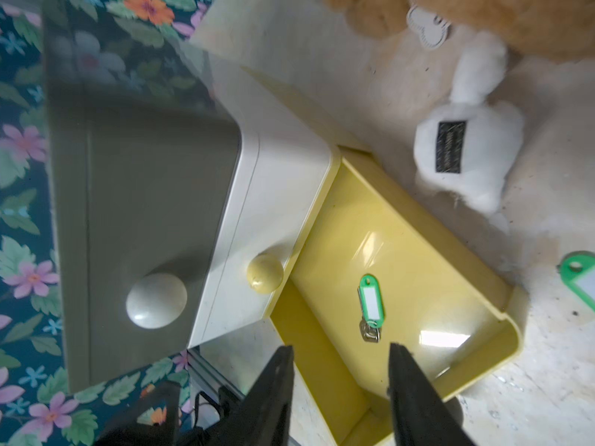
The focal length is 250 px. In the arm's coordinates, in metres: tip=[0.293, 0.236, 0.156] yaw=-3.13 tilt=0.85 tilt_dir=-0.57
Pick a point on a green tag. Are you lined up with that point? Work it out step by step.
Green tag: pixel (591, 279)
Where the gripper would land, going straight down: (459, 281)
Error right in the image ≈ 0.073 m
Error up in the image ≈ 0.015 m
Image right, in the arm's axes = (cos(yaw), sin(yaw)) = (cos(-3.13), sin(-3.13)) = (-1.000, -0.012)
Image up, in the arm's axes = (-sin(yaw), cos(yaw)) = (0.012, -1.000)
Move = error right × image right + error up × image up = 0.073 × (-1.000, -0.012) + 0.015 × (0.012, -1.000) = (-0.073, -0.016) m
Target = tip + move = (0.293, 0.236) + (-0.073, -0.016) = (0.220, 0.220) m
Length of the move = √((-0.073)² + (-0.016)²) = 0.075 m
Lined up (within 0.02 m)? 0.075 ≥ 0.02, so no
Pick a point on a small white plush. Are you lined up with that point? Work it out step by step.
Small white plush: pixel (489, 138)
Where the gripper would land, going straight down: (459, 281)
Error right in the image ≈ 0.026 m
Error up in the image ≈ 0.094 m
Image right, in the arm's axes = (cos(yaw), sin(yaw)) = (cos(-3.13), sin(-3.13)) = (-1.000, -0.012)
Image up, in the arm's axes = (-sin(yaw), cos(yaw)) = (0.012, -1.000)
Move = error right × image right + error up × image up = 0.026 × (-1.000, -0.012) + 0.094 × (0.012, -1.000) = (-0.025, -0.094) m
Target = tip + move = (0.293, 0.236) + (-0.025, -0.094) = (0.268, 0.142) m
Length of the move = √((-0.025)² + (-0.094)²) = 0.097 m
Lined up (within 0.02 m)? 0.097 ≥ 0.02, so no
